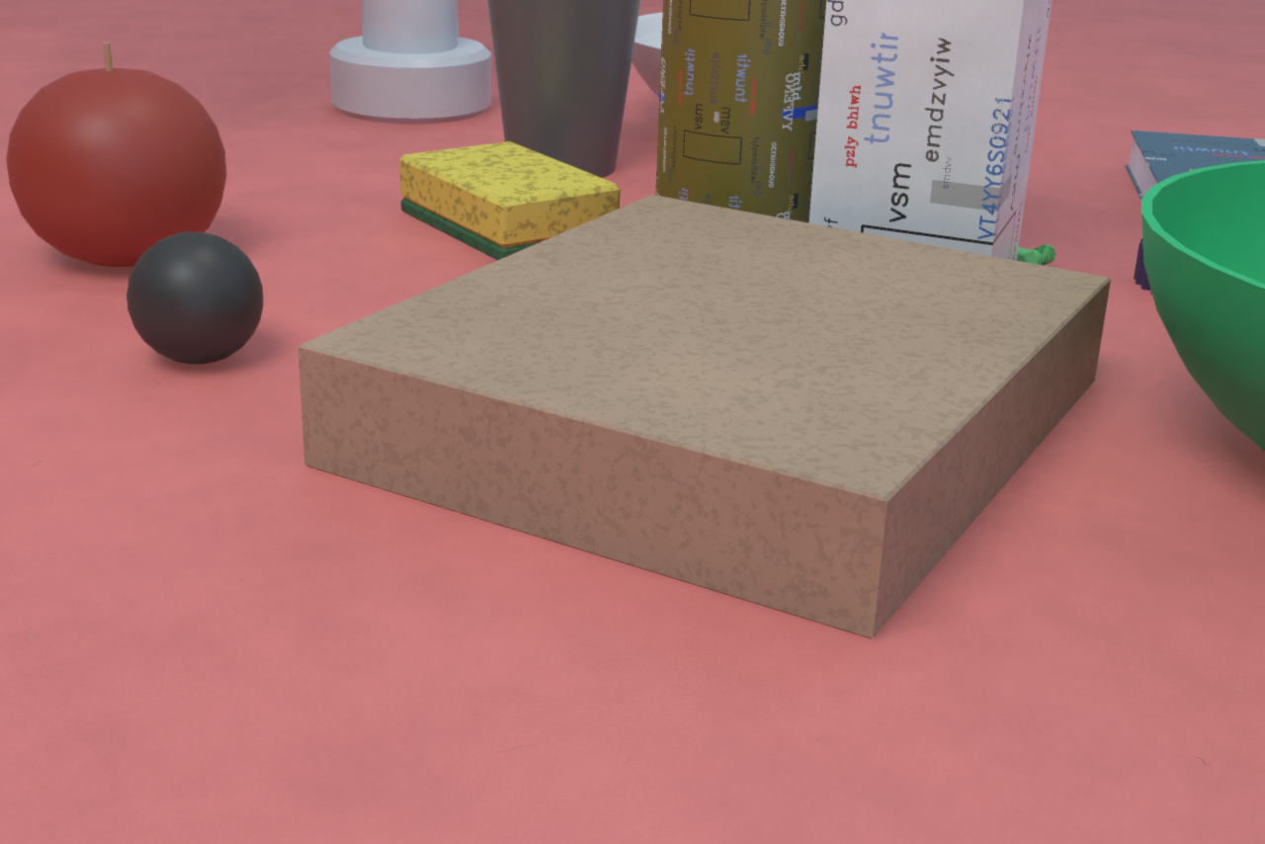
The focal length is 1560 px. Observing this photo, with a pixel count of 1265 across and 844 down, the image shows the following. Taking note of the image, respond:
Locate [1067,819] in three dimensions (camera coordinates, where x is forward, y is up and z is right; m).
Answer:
(0.304, -0.078, 0.085)

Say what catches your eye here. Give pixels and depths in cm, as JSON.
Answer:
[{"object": "box", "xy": [716, 398], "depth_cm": 39.9}, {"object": "ball", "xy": [195, 297], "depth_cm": 48.5}]

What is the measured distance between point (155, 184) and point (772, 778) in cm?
35.9

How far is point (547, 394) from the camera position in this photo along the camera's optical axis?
1.306 feet

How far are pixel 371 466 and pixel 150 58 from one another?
658mm

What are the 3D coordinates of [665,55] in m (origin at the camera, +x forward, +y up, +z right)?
(0.594, 0.140, 0.013)

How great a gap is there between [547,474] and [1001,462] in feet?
0.426

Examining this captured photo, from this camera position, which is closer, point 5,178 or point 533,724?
point 533,724

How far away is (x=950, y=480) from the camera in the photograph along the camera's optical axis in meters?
0.391

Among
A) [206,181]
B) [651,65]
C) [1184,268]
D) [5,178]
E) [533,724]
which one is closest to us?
[533,724]

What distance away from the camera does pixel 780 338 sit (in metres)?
0.442

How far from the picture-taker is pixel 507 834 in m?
0.294

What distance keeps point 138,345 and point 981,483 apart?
0.284 meters

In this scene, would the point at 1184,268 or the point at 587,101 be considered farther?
the point at 587,101

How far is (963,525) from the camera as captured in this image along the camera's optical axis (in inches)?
16.21

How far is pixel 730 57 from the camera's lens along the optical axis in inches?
22.54

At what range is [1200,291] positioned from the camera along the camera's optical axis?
41.1 cm

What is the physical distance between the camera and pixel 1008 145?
539 mm
